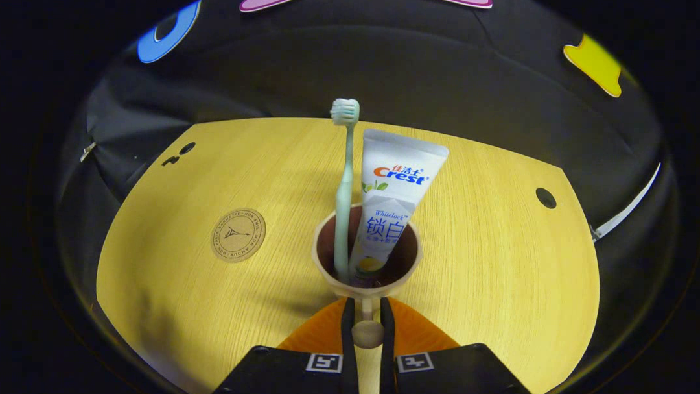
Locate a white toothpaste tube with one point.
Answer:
(393, 194)

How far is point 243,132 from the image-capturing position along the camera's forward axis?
0.39 metres

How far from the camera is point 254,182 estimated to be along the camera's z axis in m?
0.29

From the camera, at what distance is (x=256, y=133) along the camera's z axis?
1.229ft

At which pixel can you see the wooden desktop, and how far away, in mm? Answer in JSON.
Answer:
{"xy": [500, 259], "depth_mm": 187}

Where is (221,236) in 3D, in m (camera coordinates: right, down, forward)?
(-0.167, 0.055, 0.230)

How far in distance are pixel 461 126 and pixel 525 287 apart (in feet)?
1.04

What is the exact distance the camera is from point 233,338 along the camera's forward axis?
0.15 m

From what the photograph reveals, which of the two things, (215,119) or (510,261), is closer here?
(510,261)

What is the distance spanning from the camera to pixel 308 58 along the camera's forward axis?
0.27 meters

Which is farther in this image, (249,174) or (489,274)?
(249,174)

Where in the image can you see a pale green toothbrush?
(343,187)

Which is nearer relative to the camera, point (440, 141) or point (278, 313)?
point (278, 313)

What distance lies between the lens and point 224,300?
18.0 cm

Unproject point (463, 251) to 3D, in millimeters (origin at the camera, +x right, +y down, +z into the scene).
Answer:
(125, 68, 201)

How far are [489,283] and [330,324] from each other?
0.18 m

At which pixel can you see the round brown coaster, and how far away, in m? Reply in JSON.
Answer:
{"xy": [238, 235], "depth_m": 0.231}

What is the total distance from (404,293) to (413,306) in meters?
0.02

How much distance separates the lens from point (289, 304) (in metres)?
0.18

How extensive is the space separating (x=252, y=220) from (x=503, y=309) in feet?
1.05

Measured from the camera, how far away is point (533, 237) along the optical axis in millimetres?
199

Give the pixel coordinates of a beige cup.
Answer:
[366, 277]
